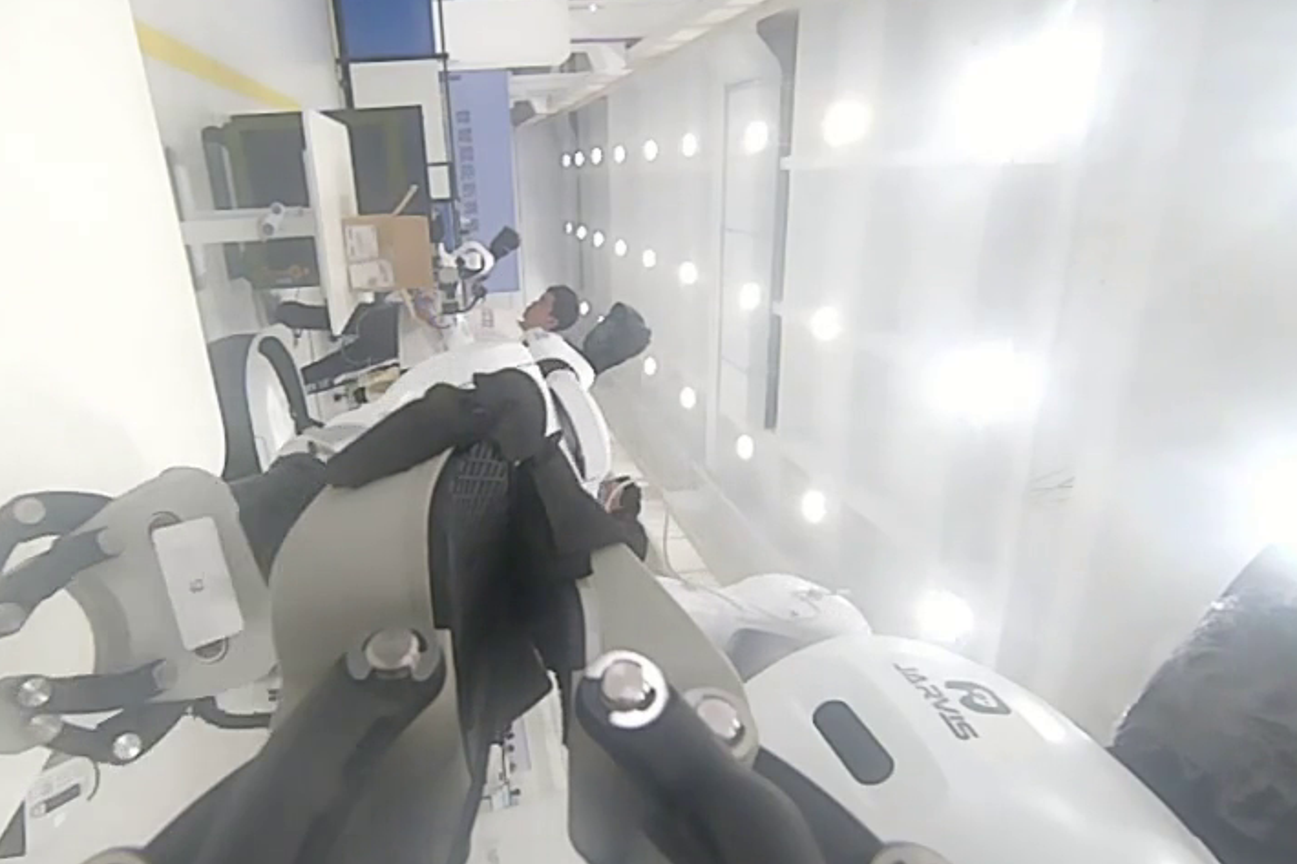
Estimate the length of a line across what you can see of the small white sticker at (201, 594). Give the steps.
Real span ≈ 3.7 cm
Edge pixels: (181, 524), (214, 639)
Apparent span = √((214 - 181)² + (639 - 524)²) = 120 px
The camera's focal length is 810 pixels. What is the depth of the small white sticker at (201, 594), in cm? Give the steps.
Depth = focal length · real span / apparent span = 810 · 3.7 / 120 = 25.0 cm
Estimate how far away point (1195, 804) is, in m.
0.51
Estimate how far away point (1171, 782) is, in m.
0.52
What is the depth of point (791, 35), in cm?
593.9
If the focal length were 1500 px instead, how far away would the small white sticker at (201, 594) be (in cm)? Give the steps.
Depth = focal length · real span / apparent span = 1500 · 3.7 / 120 = 46.2 cm
